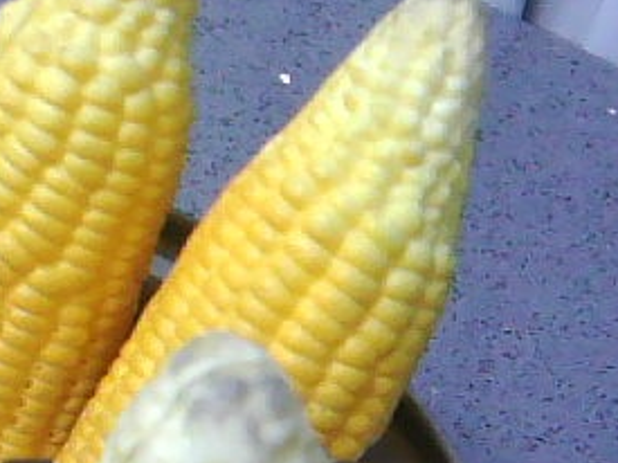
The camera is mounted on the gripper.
Can you tell me which is farther away, the spot at pixel (531, 291) or the spot at pixel (10, 142)?
Answer: The spot at pixel (531, 291).
In terms of distance from the camera, does the spot at pixel (571, 5) exceed the spot at pixel (448, 117)?
Answer: Yes
The spot at pixel (603, 329) or the spot at pixel (55, 142): which one is farther away from the camera?
Answer: Probably the spot at pixel (603, 329).
Need depth of the spot at pixel (178, 293) from the camera. I need it in cm.
Answer: 17.4cm or so.
Let me check the distance from the spot at pixel (55, 142) to the spot at pixel (448, 117). I need it in cm.
Answer: Looks like 6.2cm.
